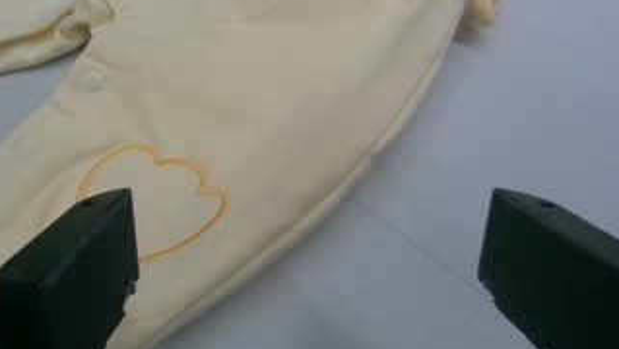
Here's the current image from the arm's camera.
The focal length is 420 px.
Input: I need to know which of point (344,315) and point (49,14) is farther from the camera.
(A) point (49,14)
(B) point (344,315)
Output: A
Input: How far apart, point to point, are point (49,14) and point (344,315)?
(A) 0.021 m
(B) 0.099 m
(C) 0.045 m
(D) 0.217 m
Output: D
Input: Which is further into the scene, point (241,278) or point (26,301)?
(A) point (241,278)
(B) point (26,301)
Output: A
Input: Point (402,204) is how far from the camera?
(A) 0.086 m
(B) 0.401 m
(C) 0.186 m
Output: C
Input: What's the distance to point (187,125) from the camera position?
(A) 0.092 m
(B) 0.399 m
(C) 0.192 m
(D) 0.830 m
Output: C
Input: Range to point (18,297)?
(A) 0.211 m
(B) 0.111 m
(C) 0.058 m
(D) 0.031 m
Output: C
